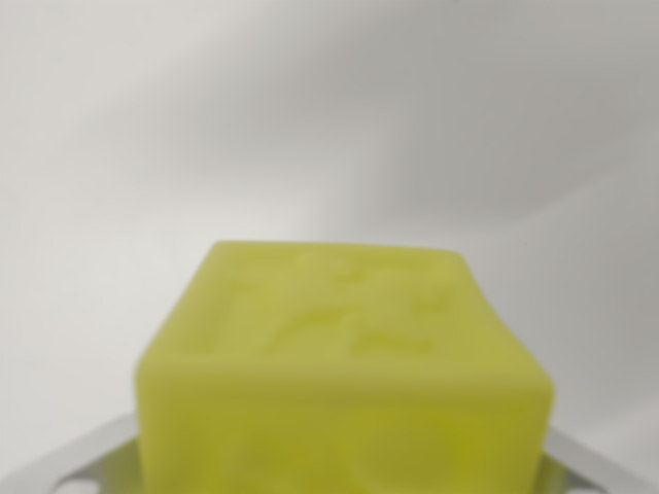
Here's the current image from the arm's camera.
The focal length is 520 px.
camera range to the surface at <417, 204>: 207 mm
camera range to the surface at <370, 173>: 203 mm
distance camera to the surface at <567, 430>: 240 mm
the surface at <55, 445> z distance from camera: 242 mm
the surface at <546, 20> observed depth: 186 mm
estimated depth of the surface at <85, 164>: 202 mm
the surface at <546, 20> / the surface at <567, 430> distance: 176 mm
